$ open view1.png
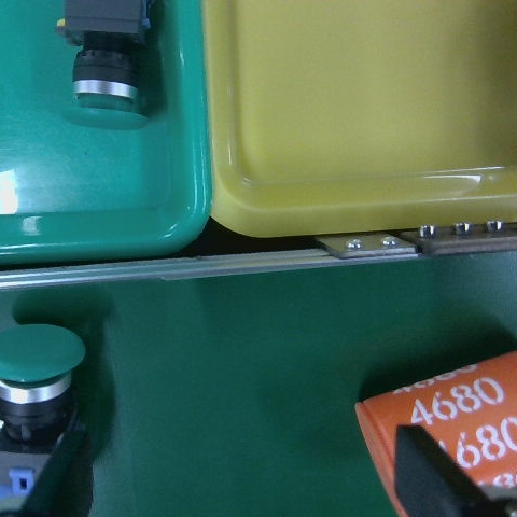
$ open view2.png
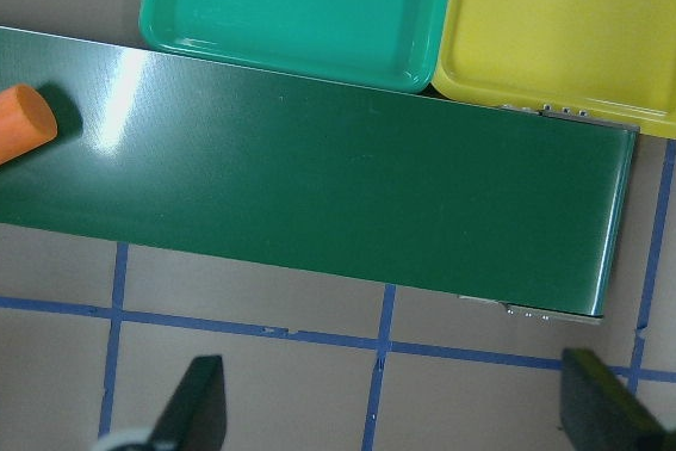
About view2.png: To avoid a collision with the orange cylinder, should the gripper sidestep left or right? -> right
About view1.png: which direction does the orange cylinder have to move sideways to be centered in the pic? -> left
